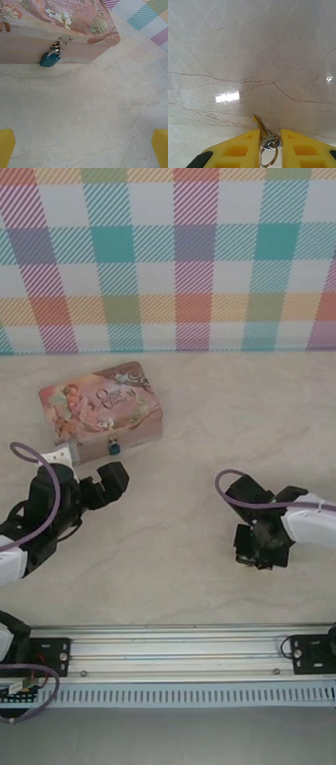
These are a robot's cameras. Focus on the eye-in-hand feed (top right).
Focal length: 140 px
For a straight-on approach to the key located at 261,126, shift the end effector 6 millimeters left and 8 millimeters up.
The key located at 261,126 sits 90 millimeters from the camera.
